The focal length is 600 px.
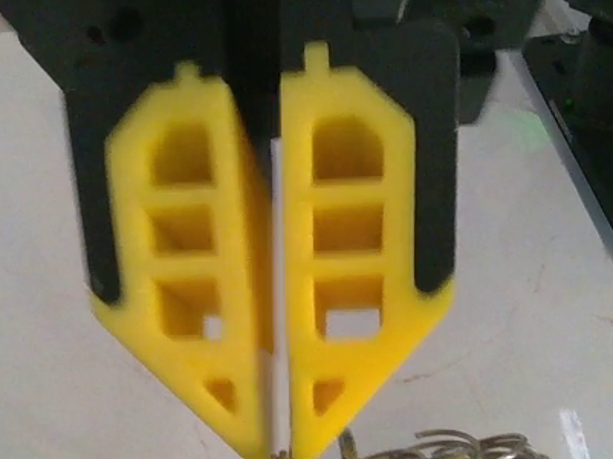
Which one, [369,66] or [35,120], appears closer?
[369,66]

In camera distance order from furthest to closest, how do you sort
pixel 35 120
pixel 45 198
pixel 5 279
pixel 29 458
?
pixel 35 120, pixel 45 198, pixel 5 279, pixel 29 458

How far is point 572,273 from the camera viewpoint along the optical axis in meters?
0.335

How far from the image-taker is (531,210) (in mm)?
370

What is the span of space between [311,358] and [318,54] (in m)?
0.045

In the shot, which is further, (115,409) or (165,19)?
(115,409)

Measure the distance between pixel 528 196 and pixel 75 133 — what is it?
333 millimetres

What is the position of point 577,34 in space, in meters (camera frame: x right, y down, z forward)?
(0.202, -0.145, 0.472)

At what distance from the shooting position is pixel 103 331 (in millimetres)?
335

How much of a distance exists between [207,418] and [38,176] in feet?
1.290

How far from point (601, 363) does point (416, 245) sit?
0.251 meters

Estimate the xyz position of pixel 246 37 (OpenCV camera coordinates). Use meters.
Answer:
(-0.011, -0.034, 0.108)

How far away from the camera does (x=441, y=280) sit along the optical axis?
0.295ft

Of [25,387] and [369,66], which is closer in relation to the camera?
[369,66]

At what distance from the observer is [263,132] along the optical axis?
119 mm

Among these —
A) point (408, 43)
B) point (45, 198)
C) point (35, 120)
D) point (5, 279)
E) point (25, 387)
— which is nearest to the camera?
point (408, 43)

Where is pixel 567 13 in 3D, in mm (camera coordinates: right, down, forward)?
(207, -171, 500)

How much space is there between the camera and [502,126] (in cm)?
42.5

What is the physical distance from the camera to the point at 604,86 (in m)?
0.375

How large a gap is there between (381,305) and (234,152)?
32mm

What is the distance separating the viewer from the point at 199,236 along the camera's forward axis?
9.8cm

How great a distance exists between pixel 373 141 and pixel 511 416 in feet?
0.760

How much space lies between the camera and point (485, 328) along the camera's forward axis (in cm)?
31.6
